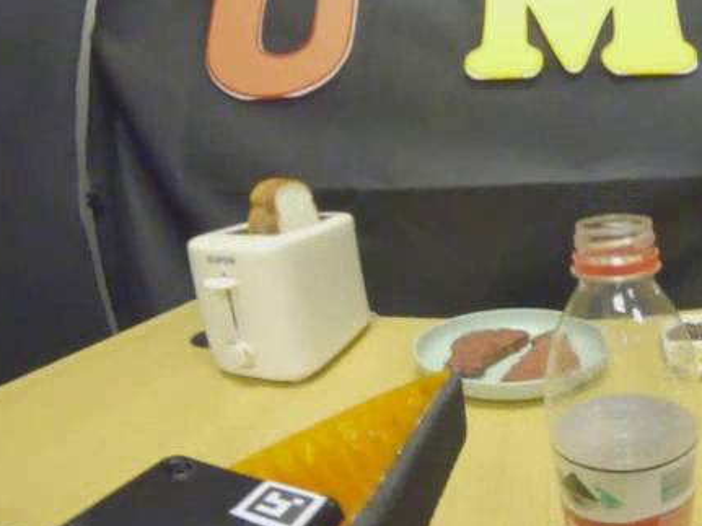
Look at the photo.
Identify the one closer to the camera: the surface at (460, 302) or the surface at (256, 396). the surface at (256, 396)
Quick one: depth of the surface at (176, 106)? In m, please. about 0.855 m
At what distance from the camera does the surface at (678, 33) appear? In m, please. about 0.591 m
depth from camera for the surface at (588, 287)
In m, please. about 0.168 m
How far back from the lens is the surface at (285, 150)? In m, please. about 0.798 m
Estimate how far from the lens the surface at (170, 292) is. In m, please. about 0.936 m
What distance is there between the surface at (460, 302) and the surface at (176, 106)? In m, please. about 0.591 m
